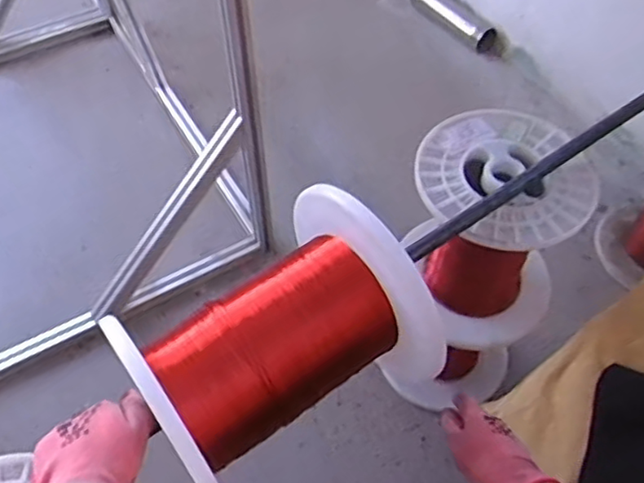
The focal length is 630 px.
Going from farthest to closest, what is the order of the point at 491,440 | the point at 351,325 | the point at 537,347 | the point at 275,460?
the point at 537,347 > the point at 275,460 > the point at 491,440 > the point at 351,325

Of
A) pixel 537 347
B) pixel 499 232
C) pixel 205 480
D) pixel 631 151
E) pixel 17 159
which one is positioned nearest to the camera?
pixel 205 480

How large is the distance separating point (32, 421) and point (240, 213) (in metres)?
0.498

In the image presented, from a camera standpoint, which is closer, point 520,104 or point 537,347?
point 537,347

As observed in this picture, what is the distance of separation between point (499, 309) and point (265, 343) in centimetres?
42.3

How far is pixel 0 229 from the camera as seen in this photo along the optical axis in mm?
1225

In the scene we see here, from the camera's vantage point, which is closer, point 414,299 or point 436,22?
point 414,299

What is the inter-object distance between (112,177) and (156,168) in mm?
96

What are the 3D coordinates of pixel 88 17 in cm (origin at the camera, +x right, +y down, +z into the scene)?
(-55.5, -53.2, 149.9)

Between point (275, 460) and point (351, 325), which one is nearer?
point (351, 325)

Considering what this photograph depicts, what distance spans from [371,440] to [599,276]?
1.690 feet

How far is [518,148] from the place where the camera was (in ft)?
2.408

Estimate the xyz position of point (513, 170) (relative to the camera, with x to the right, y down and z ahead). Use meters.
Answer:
(0.217, -0.080, 0.716)

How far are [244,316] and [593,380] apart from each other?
444mm

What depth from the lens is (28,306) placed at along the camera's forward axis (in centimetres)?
113.1

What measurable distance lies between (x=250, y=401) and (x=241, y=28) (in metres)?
0.490

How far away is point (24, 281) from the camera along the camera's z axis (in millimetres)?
1158

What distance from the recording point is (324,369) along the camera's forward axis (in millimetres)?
536

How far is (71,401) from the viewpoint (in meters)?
0.981

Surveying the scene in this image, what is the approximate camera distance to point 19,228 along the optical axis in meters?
1.225

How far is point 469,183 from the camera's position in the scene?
0.697 m

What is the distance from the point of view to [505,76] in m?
1.410

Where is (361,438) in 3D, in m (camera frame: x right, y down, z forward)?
(0.061, 0.303, 0.970)
